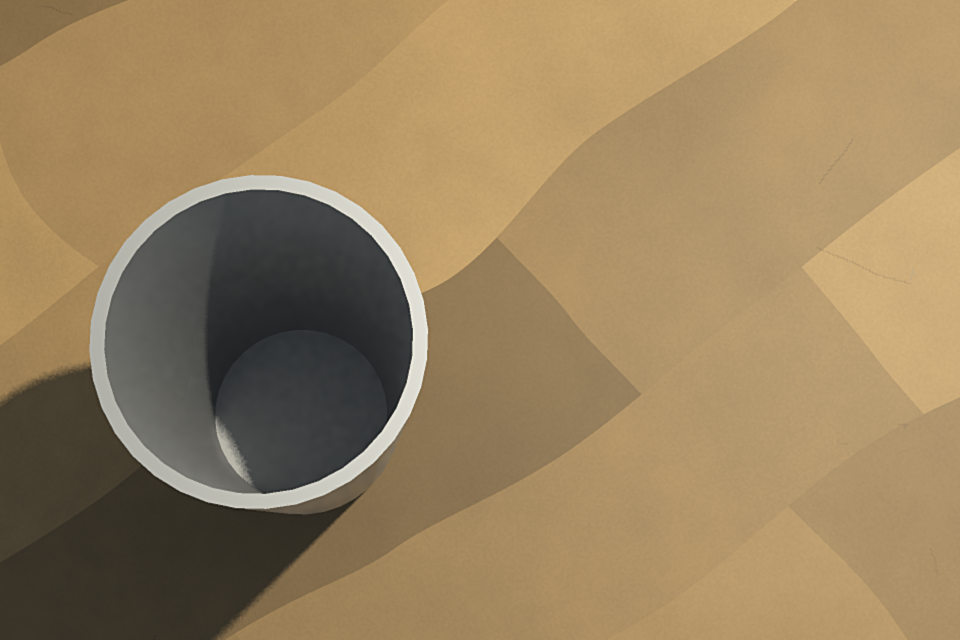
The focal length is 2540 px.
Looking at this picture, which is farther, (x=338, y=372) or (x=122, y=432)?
(x=338, y=372)

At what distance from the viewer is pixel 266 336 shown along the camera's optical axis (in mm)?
622

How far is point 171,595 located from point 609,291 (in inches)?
5.13

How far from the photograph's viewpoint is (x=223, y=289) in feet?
1.89

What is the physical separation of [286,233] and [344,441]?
0.09 metres

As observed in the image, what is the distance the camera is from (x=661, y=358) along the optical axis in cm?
62.5

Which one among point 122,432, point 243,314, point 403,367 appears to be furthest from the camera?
point 243,314

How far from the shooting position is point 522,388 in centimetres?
62.4

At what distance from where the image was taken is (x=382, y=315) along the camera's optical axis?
564 mm

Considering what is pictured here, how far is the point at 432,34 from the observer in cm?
64.0

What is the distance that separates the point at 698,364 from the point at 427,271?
7.1 centimetres

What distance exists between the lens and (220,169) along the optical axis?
635 mm

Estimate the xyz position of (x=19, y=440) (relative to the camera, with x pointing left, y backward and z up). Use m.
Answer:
(0.113, -0.623, -0.030)

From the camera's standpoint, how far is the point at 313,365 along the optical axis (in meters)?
0.62

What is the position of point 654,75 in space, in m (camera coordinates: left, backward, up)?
(-0.044, -0.638, 0.061)

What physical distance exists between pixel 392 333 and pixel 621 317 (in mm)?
85

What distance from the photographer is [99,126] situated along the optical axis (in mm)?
637

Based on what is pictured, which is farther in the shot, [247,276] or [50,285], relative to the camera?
[50,285]

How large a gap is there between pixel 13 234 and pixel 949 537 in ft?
0.79

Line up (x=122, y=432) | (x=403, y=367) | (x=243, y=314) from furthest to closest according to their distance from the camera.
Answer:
(x=243, y=314) → (x=403, y=367) → (x=122, y=432)

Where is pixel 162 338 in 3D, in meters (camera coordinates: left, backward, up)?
(0.070, -0.560, -0.004)

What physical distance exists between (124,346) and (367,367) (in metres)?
0.10
